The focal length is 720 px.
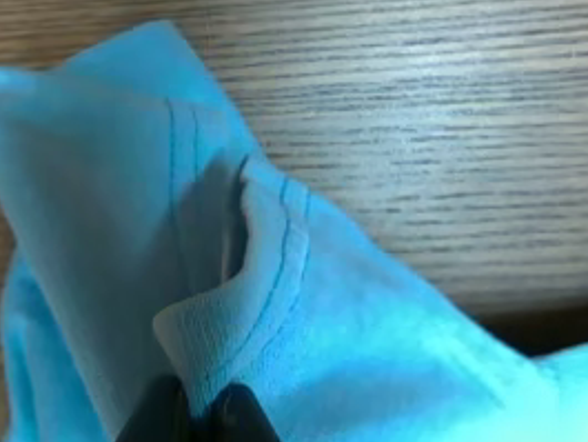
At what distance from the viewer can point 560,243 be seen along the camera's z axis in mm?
243

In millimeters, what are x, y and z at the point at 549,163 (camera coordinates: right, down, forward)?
(80, -19, 239)

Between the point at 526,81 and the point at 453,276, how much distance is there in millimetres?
66

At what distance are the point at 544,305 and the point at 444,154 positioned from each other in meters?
0.059

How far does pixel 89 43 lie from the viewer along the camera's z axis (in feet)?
0.736

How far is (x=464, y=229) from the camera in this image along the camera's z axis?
0.241m

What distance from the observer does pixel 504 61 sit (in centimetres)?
23.4

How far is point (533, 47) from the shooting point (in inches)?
9.19

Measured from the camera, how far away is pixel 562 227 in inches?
9.56

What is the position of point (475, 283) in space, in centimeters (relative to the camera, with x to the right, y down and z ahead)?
(5.8, 1.9, 24.4)

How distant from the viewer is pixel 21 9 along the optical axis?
0.222m

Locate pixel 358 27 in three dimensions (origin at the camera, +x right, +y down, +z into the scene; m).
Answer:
(0.020, -0.062, 0.229)

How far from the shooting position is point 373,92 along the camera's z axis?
23.3 cm

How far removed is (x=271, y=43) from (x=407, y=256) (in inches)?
3.21

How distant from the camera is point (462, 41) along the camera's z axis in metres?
0.232
